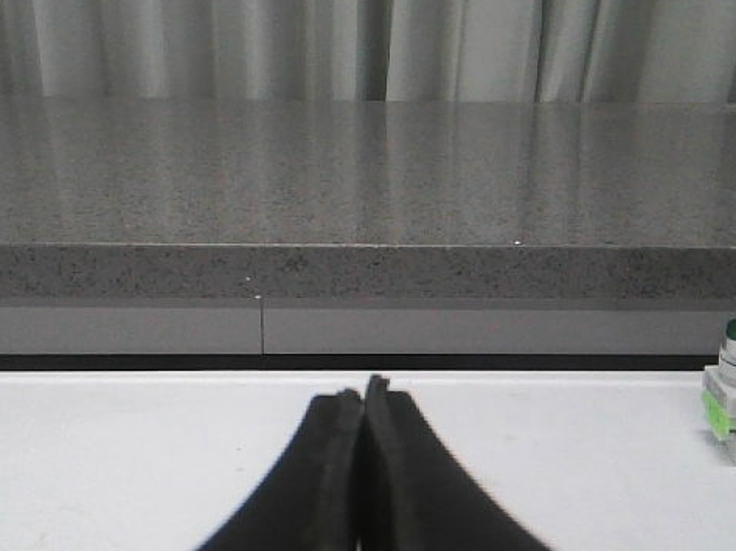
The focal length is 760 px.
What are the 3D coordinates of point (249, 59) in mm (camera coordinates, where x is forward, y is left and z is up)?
(1089, 170, 310)

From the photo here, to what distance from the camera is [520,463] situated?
0.449 metres

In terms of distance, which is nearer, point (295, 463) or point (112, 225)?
point (295, 463)

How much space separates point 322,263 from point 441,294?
8.5 cm

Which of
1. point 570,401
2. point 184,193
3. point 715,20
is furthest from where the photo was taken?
point 715,20

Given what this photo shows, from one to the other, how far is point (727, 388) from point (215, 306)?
0.330 meters

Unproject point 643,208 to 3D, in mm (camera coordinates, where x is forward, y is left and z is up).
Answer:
(591, -212, 51)

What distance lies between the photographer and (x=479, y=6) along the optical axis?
105.9 cm

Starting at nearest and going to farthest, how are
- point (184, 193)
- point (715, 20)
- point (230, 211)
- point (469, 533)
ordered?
point (469, 533) < point (230, 211) < point (184, 193) < point (715, 20)

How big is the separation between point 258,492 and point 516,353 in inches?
19.14

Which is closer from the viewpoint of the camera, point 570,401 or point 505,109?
point 570,401

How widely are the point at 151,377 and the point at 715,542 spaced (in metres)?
0.364

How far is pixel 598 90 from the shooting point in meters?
1.110

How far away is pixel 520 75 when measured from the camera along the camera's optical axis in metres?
1.081

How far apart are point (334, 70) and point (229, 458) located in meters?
0.770

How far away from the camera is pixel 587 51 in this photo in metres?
1.088

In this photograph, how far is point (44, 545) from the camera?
382 mm

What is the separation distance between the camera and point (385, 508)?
90 millimetres

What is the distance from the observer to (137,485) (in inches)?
16.81

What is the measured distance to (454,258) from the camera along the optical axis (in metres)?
0.514

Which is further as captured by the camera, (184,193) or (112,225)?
(184,193)

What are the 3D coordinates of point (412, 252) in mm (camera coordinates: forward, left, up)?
(511, -30, 16)

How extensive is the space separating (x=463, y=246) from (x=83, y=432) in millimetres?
271
